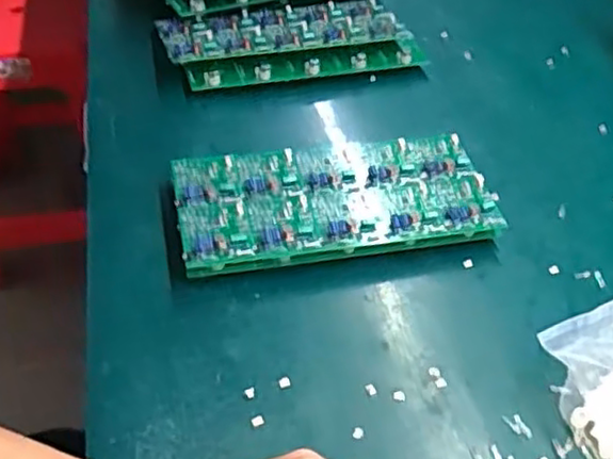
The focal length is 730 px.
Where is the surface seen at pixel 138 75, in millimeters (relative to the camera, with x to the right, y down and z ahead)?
(-159, -148, 698)

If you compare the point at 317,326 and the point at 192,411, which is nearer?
the point at 192,411

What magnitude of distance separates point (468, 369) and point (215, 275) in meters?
0.176

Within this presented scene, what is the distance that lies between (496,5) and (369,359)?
1.837 ft

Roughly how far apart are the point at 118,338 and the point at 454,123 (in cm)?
35.2

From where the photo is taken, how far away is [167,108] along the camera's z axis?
25.33 inches

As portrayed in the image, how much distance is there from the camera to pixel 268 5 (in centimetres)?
73.8

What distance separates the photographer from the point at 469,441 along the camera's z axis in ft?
1.386

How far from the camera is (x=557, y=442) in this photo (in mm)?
424

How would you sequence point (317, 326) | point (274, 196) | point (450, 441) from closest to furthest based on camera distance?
1. point (450, 441)
2. point (317, 326)
3. point (274, 196)

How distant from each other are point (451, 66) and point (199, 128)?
0.845 ft

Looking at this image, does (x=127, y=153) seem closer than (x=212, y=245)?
No

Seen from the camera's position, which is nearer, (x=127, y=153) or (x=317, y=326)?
(x=317, y=326)

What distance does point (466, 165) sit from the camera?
1.865ft

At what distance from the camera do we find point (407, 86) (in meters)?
0.686

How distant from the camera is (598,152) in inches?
25.56

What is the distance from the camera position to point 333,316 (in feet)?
1.582

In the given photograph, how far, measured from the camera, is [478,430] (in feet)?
1.400

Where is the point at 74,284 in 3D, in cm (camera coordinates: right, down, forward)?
(-44.6, 10.6, 143.1)

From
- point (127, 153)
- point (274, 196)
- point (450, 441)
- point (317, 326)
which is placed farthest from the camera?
point (127, 153)

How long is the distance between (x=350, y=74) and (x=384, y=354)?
31.2 centimetres

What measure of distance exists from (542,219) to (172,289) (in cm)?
28.7

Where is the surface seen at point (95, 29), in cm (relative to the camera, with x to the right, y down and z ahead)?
(-22.5, -21.6, 78.6)
